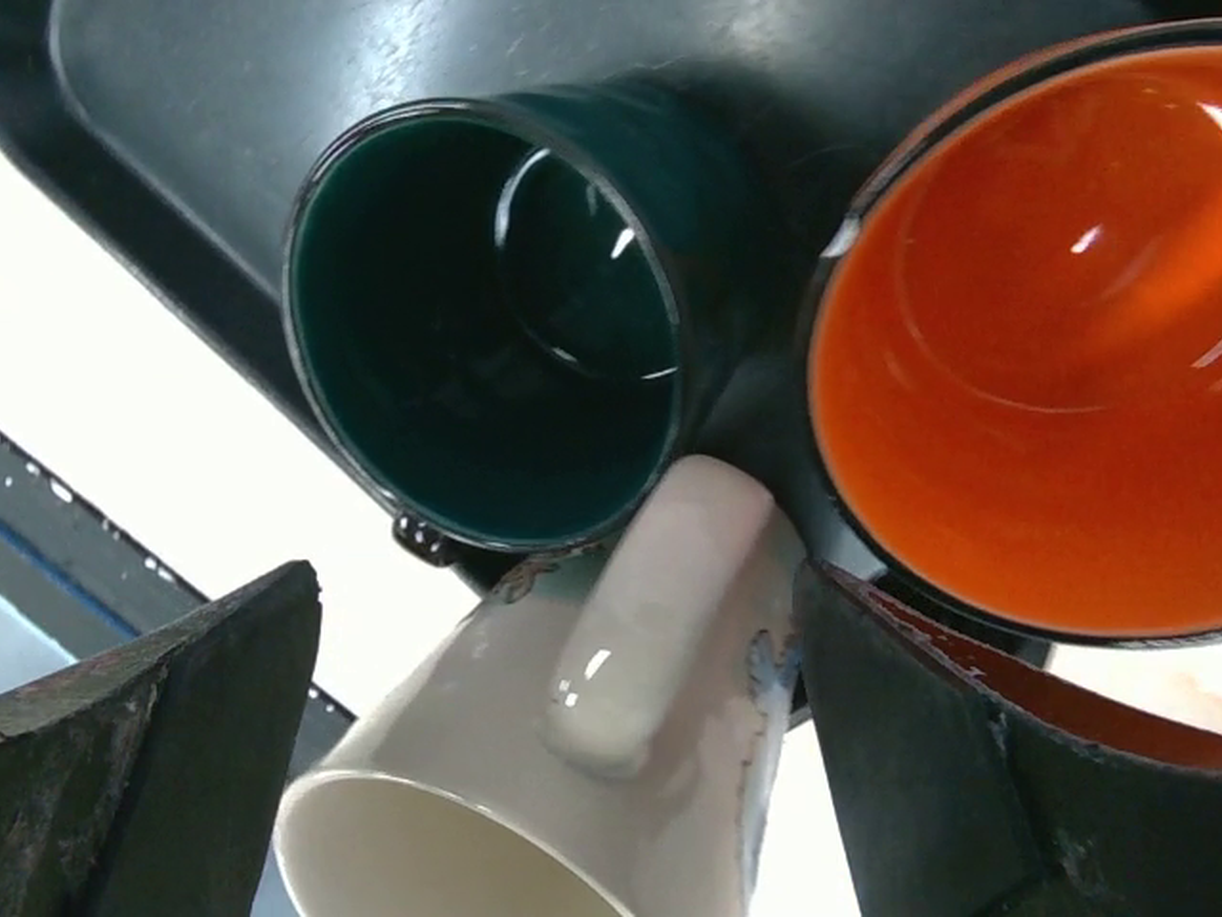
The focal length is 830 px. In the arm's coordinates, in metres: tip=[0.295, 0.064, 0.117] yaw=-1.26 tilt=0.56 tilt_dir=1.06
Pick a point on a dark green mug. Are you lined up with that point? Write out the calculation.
Dark green mug: at (527, 228)
Spot straight below the gripper: (591, 530)
Error right in the image ≈ -0.050 m
Error up in the image ≈ 0.041 m
Image right, in the arm's axes = (cos(yaw), sin(yaw)) = (cos(-1.26), sin(-1.26)) = (0.306, -0.952)
Image up, in the arm's axes = (-sin(yaw), cos(yaw)) = (0.952, 0.306)
Move = error right × image right + error up × image up = -0.050 × (0.306, -0.952) + 0.041 × (0.952, 0.306) = (0.024, 0.060) m
Goal = tip + move = (0.295, 0.064) + (0.024, 0.060) = (0.319, 0.124) m
Length of the move = √(0.024² + 0.060²) = 0.065 m
Lined up (within 0.02 m)? 0.065 ≥ 0.02, so no
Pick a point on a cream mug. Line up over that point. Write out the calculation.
Cream mug: at (545, 788)
Spot straight below the gripper: (591, 530)
Error right in the image ≈ 0.011 m (measured parallel to the ground, though from here the point appears left of the landing spot)
Error up in the image ≈ -0.019 m
Image right, in the arm's axes = (cos(yaw), sin(yaw)) = (cos(-1.26), sin(-1.26)) = (0.306, -0.952)
Image up, in the arm's axes = (-sin(yaw), cos(yaw)) = (0.952, 0.306)
Move = error right × image right + error up × image up = 0.011 × (0.306, -0.952) + (-0.019) × (0.952, 0.306) = (-0.015, -0.016) m
Goal = tip + move = (0.295, 0.064) + (-0.015, -0.016) = (0.280, 0.048) m
Length of the move = √((-0.015)² + (-0.016)²) = 0.022 m
Lined up before moving (within 0.02 m)? 0.022 ≥ 0.02, so no
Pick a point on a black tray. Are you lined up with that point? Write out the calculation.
Black tray: at (163, 106)
Spot straight below the gripper: (591, 530)
Error right in the image ≈ -0.186 m
Error up in the image ≈ 0.067 m
Image right, in the arm's axes = (cos(yaw), sin(yaw)) = (cos(-1.26), sin(-1.26)) = (0.306, -0.952)
Image up, in the arm's axes = (-sin(yaw), cos(yaw)) = (0.952, 0.306)
Move = error right × image right + error up × image up = -0.186 × (0.306, -0.952) + 0.067 × (0.952, 0.306) = (0.007, 0.198) m
Goal = tip + move = (0.295, 0.064) + (0.007, 0.198) = (0.302, 0.262) m
Length of the move = √(0.007² + 0.198²) = 0.198 m
Lined up (within 0.02 m)? 0.198 ≥ 0.02, so no
